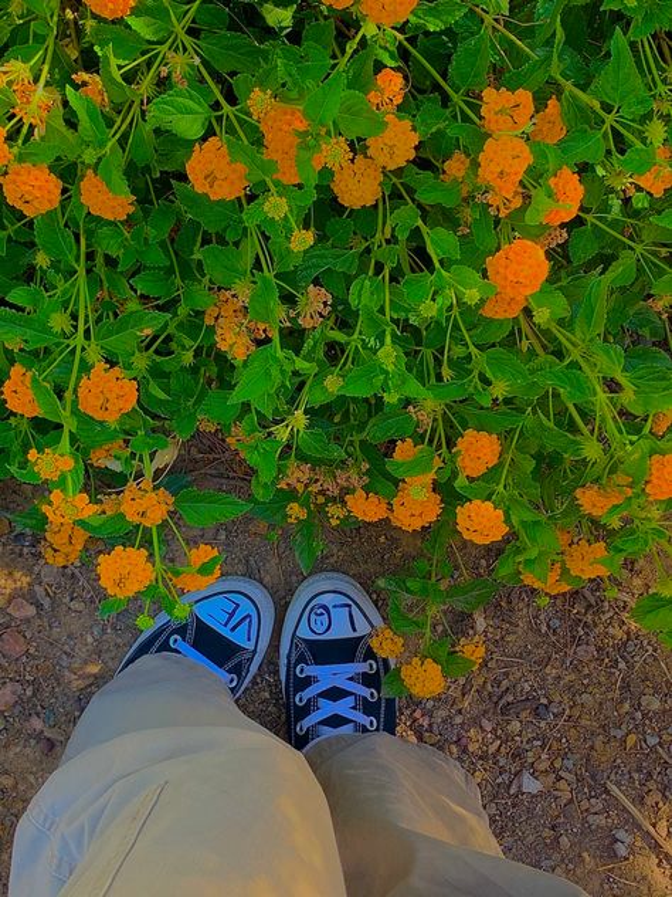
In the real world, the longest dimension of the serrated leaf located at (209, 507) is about 5.7 cm.
